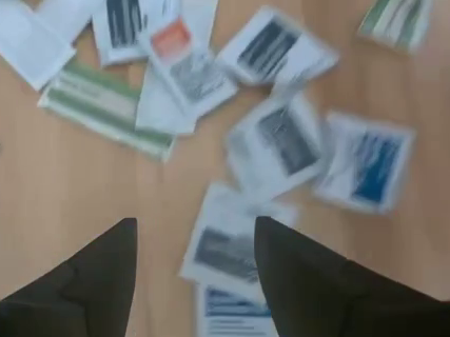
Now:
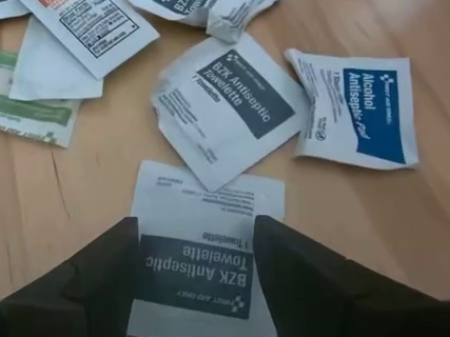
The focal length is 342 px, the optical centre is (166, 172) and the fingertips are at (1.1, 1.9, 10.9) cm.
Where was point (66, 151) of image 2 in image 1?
[167, 165]
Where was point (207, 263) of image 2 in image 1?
[241, 250]
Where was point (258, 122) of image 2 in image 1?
[291, 166]
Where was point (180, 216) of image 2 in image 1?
[229, 219]
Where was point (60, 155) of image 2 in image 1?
[163, 167]
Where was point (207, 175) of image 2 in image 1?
[251, 196]
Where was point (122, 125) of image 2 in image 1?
[203, 153]
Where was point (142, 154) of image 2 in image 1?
[213, 174]
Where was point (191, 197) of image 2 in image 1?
[238, 210]
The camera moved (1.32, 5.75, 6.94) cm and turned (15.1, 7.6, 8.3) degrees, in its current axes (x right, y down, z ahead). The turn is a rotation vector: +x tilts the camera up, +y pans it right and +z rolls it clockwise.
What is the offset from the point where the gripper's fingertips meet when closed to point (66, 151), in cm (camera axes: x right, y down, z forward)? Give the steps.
In image 1: (167, 165)
Lens distortion: small
Corrected for the turn = (167, 165) rotated by (-15.1, -7.6, -8.3) degrees = (126, 260)
Disparity in y = 260 - 151 = 109 px
Pixels from centre = 260 - 172 = 88 px
Depth = (focal length × move down - pixels from centre × move ahead) / disparity = (342 × 5.75 - 88 × 6.94) / 109 = (1966.5 - 610.72) / 109 = 1355.78 / 109 = 12.4 cm
Right of the camera = (x - centre x) × depth / focal length = (66 - 166) × 12.4 / 342 = -3.6 cm
Down from the camera = (y - centre y) × depth / focal length = (151 - 172) × 12.4 / 342 = -0.8 cm
From the fingertips = (right, down, depth) - fingertips = (-3.6, -0.8, 12.4) - (1.1, 1.9, 10.9) = (-4.7, -2.7, 1.5) cm
Is that point where the fingertips would close? no
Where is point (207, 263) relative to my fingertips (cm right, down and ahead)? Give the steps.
In image 1: (241, 250)
Lens distortion: small
Corrected for the turn = (241, 250) rotated by (-15.1, -7.6, -8.3) degrees = (217, 340)
Disparity in y = 340 - 263 = 77 px
Pixels from centre = 340 - 172 = 168 px
Depth = (focal length × move down - pixels from centre × move ahead) / disparity = (342 × 5.75 - 168 × 6.94) / 77 = (1966.5 - 1165.92) / 77 = 800.58 / 77 = 10.4 cm
Right of the camera = (x - centre x) × depth / focal length = (207 - 166) × 10.4 / 342 = 1.2 cm
Down from the camera = (y - centre y) × depth / focal length = (263 - 172) × 10.4 / 342 = 2.8 cm
From the fingertips = (right, down, depth) - fingertips = (1.2, 2.8, 10.4) - (1.1, 1.9, 10.9) = (0.1, 0.9, -0.5) cm
Is that point where the fingertips would close? yes
